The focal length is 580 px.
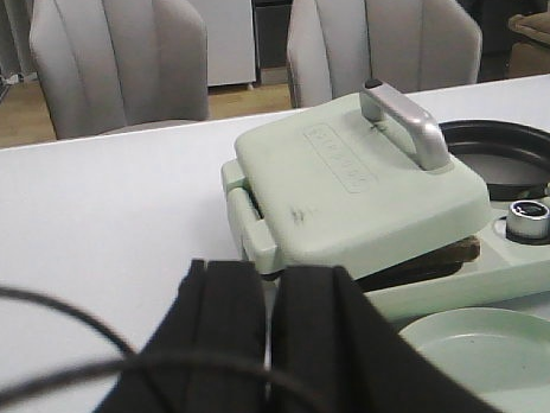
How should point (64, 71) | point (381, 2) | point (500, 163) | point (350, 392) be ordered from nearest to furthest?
1. point (350, 392)
2. point (500, 163)
3. point (381, 2)
4. point (64, 71)

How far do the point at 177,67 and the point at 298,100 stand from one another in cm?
51.6

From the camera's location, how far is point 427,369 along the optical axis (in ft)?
0.25

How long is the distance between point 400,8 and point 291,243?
1.14m

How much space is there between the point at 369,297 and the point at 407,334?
0.140 feet

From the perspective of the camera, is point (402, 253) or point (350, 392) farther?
point (402, 253)

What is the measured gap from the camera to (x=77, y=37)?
5.225ft

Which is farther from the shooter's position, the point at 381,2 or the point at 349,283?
the point at 381,2

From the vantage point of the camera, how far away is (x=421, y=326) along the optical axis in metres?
0.46

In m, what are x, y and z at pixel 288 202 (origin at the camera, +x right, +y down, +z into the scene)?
(0.011, -0.003, 0.477)

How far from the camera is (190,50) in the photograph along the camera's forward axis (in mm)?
1660

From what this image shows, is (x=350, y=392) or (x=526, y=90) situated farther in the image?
(x=526, y=90)

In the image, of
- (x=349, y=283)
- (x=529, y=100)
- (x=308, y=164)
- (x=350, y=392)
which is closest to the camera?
(x=350, y=392)

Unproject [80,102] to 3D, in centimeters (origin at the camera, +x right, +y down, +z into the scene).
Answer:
(-54.3, -28.9, 161.1)

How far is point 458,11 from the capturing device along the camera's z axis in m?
1.35

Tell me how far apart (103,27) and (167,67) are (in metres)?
0.21

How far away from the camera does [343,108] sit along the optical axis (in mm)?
599

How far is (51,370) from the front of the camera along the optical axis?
475 mm

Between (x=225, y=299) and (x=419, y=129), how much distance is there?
0.39 meters

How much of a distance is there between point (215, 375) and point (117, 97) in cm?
173.2

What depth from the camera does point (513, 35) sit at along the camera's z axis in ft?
6.15

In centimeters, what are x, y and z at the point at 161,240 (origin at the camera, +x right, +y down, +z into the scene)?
(-12.2, 3.6, 63.1)

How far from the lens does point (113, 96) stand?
1.70 m
